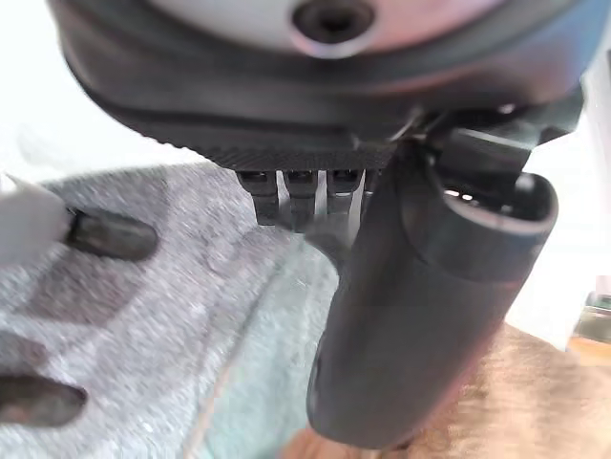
what depth is the surface at (497,303) at
Answer in metres. Approximately 0.063 m.
I'd like the distance from the camera to the surface at (189,384). Answer in metres. Depth: 0.543 m.
Looking at this photo, what's the depth of the surface at (398,161)? Answer in metres. Roughly 0.064 m from the viewpoint.
depth of the surface at (111,221)
Answer in metres. About 0.454 m.
Depth-wise, the surface at (293,133) or the surface at (241,446): which comes first? The surface at (293,133) is in front.
If you stretched a string from the surface at (111,221) straight to the surface at (497,303), how long would it be? Answer in metres. Somewhere around 0.537 m.
How far back from the lens is the surface at (360,362)? Answer in metres. It's roughly 0.080 m from the lens.
Checking: how far is the surface at (293,133) from the surface at (241,446)? Answer in metres. Looks like 0.686 m.
